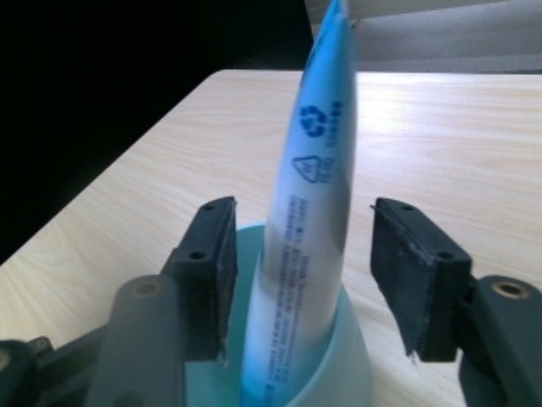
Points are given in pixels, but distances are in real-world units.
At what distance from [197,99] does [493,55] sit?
51.53 inches

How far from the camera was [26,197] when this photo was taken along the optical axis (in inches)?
40.50

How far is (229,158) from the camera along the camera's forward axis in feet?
1.335

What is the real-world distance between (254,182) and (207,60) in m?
1.113

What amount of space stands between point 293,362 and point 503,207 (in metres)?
0.202

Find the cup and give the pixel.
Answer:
[354, 360]

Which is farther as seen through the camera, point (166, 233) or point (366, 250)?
point (166, 233)

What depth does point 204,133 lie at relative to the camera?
46.9 cm

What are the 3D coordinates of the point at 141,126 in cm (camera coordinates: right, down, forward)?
(-42.9, -25.5, 121.8)

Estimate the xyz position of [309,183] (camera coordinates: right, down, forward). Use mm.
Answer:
(8, -4, 76)

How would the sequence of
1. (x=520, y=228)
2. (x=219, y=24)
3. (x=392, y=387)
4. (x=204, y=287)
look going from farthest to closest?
(x=219, y=24), (x=520, y=228), (x=392, y=387), (x=204, y=287)

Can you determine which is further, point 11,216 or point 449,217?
point 11,216

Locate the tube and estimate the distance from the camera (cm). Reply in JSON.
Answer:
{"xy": [312, 195], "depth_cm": 7.6}

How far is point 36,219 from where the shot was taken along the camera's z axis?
1061 mm

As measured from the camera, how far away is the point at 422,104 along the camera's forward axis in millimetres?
340

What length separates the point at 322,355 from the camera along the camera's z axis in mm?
110

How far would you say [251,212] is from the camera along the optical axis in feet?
1.095

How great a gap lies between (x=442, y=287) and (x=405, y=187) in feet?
0.735

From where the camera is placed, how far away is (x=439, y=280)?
72 mm
